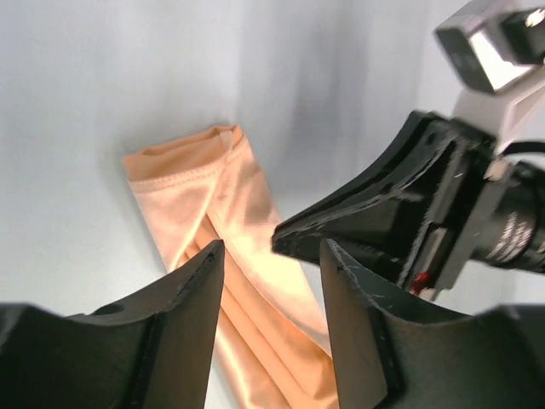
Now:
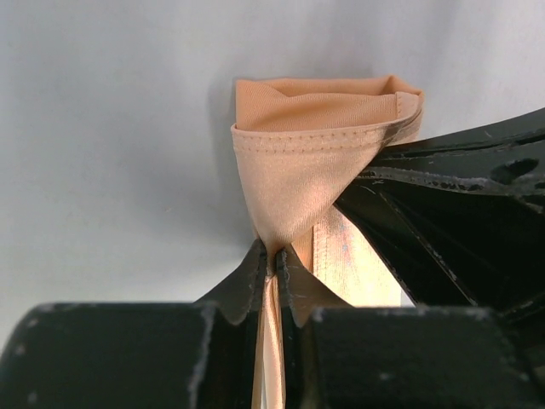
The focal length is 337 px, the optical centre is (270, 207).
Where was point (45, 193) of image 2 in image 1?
[20, 249]
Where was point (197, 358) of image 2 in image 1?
on the gripper
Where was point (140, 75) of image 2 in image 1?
[71, 175]
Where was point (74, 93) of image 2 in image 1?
[33, 191]
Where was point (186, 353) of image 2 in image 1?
on the gripper
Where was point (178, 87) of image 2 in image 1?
[95, 178]
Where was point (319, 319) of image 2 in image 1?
on the gripper
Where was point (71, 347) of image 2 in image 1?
on the gripper
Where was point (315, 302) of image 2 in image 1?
on the gripper
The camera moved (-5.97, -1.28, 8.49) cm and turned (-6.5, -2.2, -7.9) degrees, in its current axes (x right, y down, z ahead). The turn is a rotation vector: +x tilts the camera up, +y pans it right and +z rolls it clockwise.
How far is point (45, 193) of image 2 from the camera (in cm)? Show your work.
Match in image 1: (20, 249)
Lens distortion: small
Corrected for the turn = (20, 249) rotated by (6.5, 2.2, 7.9) degrees = (39, 177)
Parallax in y = 177 - 193 = -16 px
Pixels from centre = 177 - 207 = -30 px
Depth = (focal length * move down - pixels from centre * move ahead) / parallax = (337 * (-1.28) - (-30) * 8.49) / (-16) = (-431.36 - (-254.7)) / (-16) = -176.66 / (-16) = 11.0 cm
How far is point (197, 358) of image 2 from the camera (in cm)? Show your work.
Match in image 1: it moves with the camera, so can't triangulate
Depth by eye: about 3.3 cm
